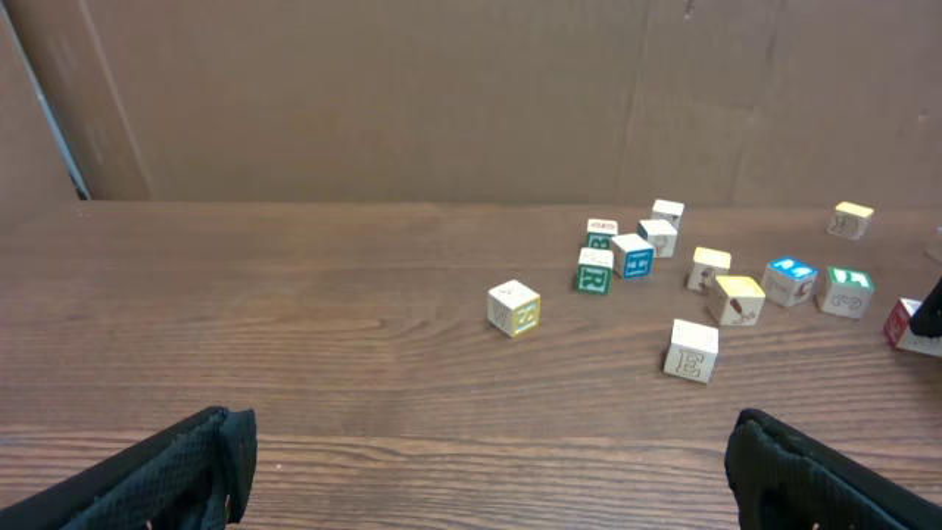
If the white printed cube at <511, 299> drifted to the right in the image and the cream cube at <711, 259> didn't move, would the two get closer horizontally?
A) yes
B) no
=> A
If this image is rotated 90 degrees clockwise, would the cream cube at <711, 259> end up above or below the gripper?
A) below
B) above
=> A
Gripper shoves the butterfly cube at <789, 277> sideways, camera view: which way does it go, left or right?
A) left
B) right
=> B
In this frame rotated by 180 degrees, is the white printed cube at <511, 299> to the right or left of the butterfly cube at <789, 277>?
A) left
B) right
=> B
